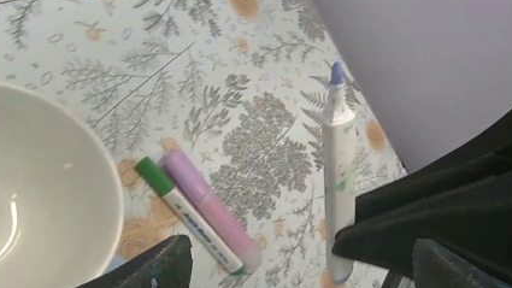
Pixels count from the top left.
- Does the hand's line of travel pass the white pen seen at (x=340, y=133) at a distance of 3 centimeters or less?
= yes
- Is the white bowl seen at (x=27, y=210) leftward or rightward of the gripper?
= left
- Which way, and how far, should the hand shift sideways to be centered on the pink pen seen at (x=176, y=163) (centimetres)?
= 9.6 left
- Quick check: fingertips to the pink pen seen at (x=176, y=163), along the approach axis, how far (centimetres)? Leave out the unit.
= 16.0
- Which way should the end effector shift to line up with the green-ended pen seen at (x=147, y=168), left or right?
= left
